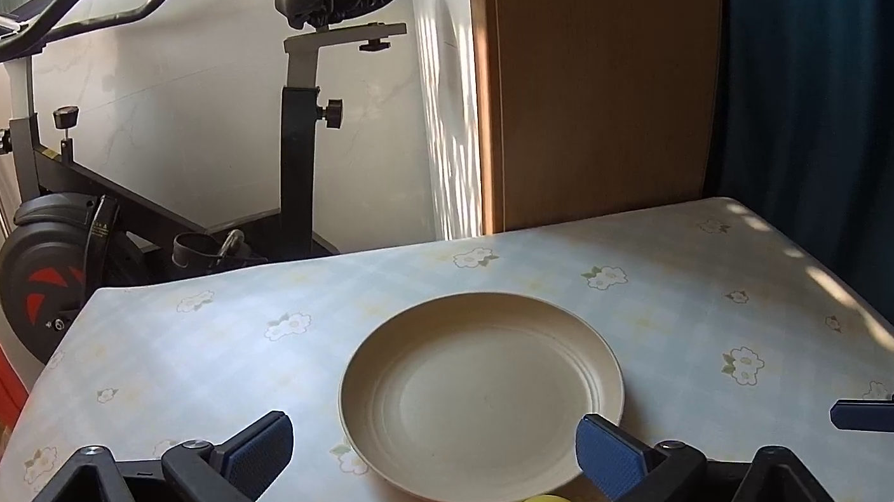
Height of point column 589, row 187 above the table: 2.2 cm.
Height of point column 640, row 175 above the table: 3.2 cm.
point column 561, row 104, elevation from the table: 13.2 cm.
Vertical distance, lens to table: 26.1 cm.
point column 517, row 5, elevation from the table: 24.7 cm.
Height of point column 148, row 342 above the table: 0.0 cm.
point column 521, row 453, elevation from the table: 0.0 cm.
